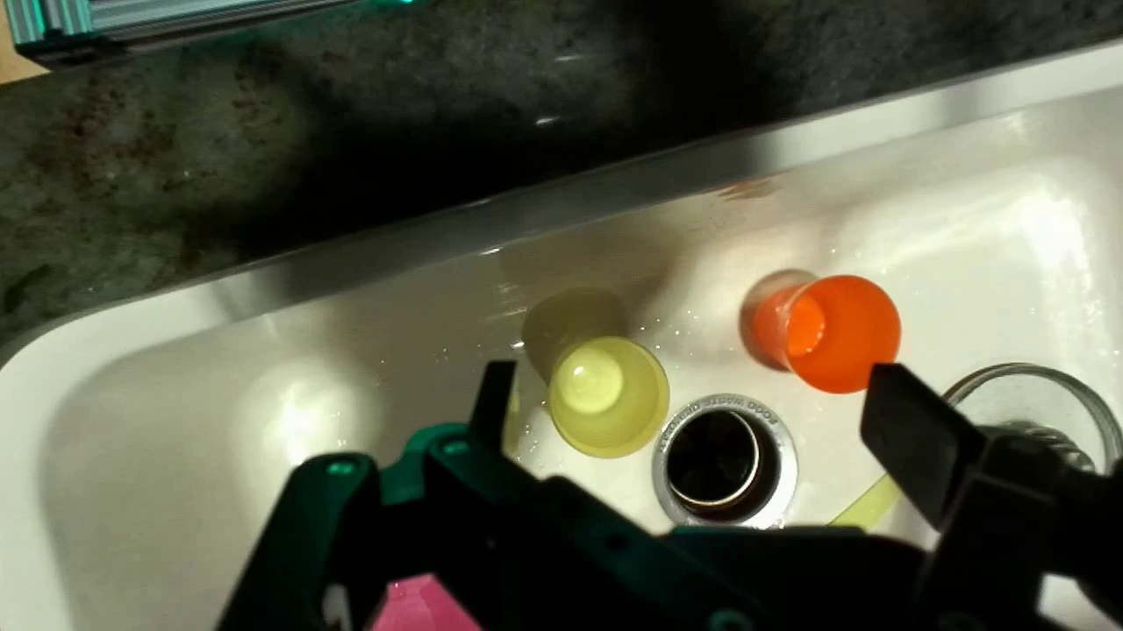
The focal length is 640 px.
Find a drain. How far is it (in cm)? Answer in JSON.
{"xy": [723, 471], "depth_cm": 50.2}
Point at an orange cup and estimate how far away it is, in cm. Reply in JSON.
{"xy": [828, 321], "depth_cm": 48.5}
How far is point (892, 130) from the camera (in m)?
0.29
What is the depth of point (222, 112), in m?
0.25
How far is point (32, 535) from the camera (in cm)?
30.3
